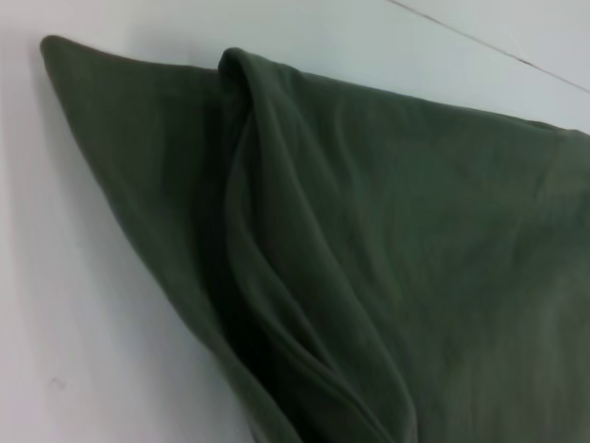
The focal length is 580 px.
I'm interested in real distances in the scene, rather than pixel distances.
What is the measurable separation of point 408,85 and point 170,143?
0.175 m

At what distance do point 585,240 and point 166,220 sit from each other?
0.995 ft

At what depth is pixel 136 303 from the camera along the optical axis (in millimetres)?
212

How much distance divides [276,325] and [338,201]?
0.080 metres

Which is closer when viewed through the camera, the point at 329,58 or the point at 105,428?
the point at 105,428

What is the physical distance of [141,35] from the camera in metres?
0.251

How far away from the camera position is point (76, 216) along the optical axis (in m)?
0.208

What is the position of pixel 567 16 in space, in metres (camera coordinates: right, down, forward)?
(0.247, -0.186, 0.543)

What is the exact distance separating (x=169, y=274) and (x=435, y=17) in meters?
0.280

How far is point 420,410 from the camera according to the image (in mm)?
265

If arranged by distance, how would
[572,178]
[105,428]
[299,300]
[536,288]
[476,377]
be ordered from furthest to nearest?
[572,178]
[536,288]
[476,377]
[299,300]
[105,428]

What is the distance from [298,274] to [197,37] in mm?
120

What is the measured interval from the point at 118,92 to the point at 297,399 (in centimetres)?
13.8

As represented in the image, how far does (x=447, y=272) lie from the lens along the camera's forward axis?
1.034 feet

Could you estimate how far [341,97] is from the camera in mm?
307

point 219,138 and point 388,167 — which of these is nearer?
point 219,138

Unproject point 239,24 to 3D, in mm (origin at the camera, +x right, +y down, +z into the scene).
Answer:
(-27, -96, 288)

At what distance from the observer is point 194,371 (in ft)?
0.712

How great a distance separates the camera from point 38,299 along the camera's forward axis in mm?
192

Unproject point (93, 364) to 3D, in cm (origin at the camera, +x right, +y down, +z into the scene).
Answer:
(-6.7, 4.8, 19.6)

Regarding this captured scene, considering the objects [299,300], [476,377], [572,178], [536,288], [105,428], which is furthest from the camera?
[572,178]

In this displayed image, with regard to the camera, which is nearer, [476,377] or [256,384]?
[256,384]

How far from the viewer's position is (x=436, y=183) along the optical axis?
1.109 ft
